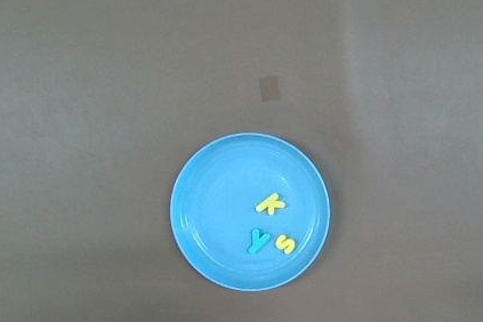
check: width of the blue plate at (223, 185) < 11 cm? no
